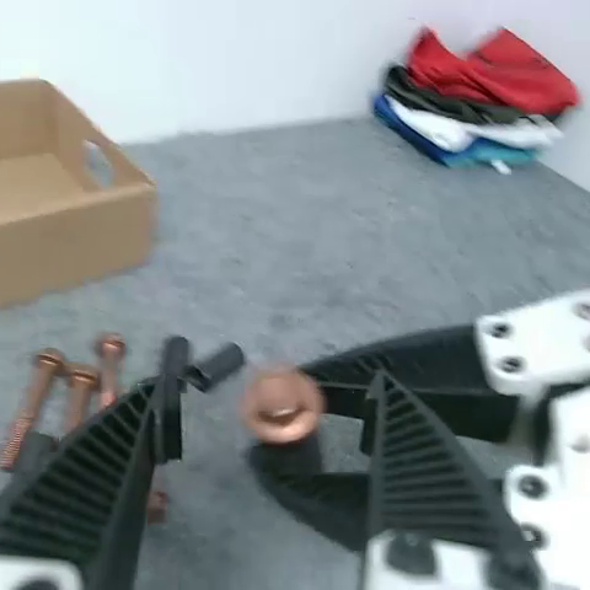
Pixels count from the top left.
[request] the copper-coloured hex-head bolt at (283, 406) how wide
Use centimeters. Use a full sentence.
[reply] The breadth of the copper-coloured hex-head bolt at (283, 406) is about 2.0 cm.
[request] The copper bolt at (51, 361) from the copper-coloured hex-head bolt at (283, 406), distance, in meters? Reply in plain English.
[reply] Straight-line distance, the copper bolt at (51, 361) to the copper-coloured hex-head bolt at (283, 406): 0.217 m.
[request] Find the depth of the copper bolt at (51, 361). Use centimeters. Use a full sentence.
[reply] The z-distance from the camera to the copper bolt at (51, 361) is 32.3 cm.
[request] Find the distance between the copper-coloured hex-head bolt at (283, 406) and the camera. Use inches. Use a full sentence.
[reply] The camera is separated from the copper-coloured hex-head bolt at (283, 406) by 5.4 in.
